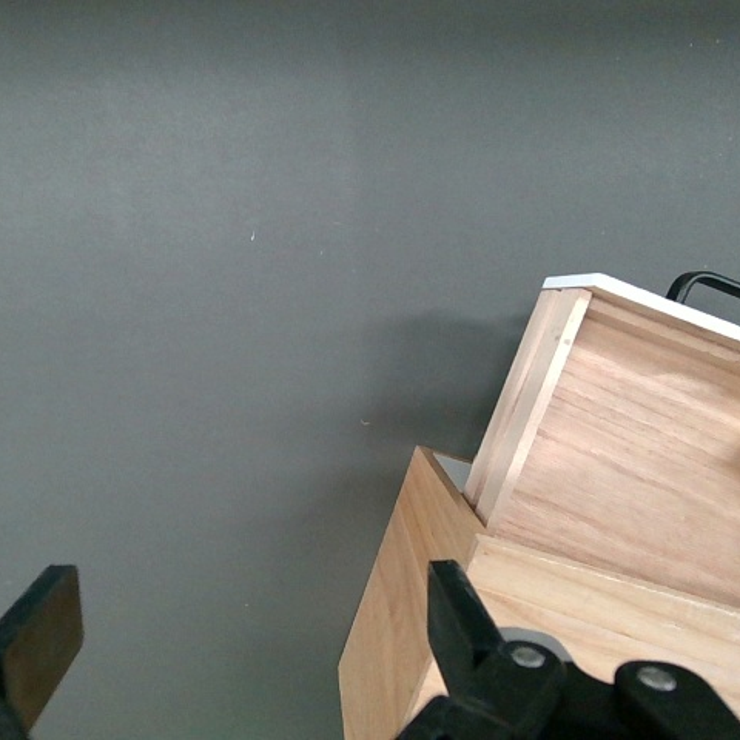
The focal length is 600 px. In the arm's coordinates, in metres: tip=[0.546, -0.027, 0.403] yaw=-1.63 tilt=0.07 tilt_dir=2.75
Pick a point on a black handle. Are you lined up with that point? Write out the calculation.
Black handle: pixel (716, 281)
Going straight down, the gripper lands at: (293, 375)
Offset right in the image: about 0.292 m
Offset up in the image: about 0.083 m
Image right, in the arm's axes = (cos(yaw), sin(yaw)) = (cos(-1.63), sin(-1.63)) = (-0.059, -0.998)
Image up, in the arm's axes = (-sin(yaw), cos(yaw)) = (0.998, -0.059)
Move = offset right * image right + offset up * image up = 0.292 * (-0.059, -0.998) + 0.083 * (0.998, -0.059) = (0.066, -0.296) m
Target = tip + move = (0.546, -0.027) + (0.066, -0.296) = (0.612, -0.323) m
Distance to move = sqrt(0.066^2 + (-0.296)^2) = 0.303 m
Lined up (within 0.02 m)? 0.303 >= 0.02, so no
